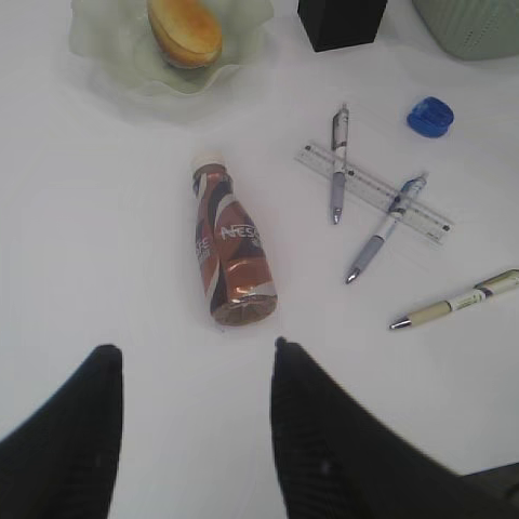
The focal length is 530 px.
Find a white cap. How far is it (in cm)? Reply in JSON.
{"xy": [207, 157], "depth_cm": 50.5}
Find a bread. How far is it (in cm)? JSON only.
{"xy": [185, 29], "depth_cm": 55.3}
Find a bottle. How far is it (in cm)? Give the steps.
Location: (236, 276)
Opposite edges: (196, 247), (256, 230)
Size in pixels = √((256 − 196)² + (247 − 230)²) = 62 px
True size ≈ 5.3 cm
Depth = focal length × true size / size in pixels = 530 × 5.3 / 62 = 45.3 cm
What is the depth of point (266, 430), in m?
0.426
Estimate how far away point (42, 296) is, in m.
0.481
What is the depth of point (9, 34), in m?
0.639
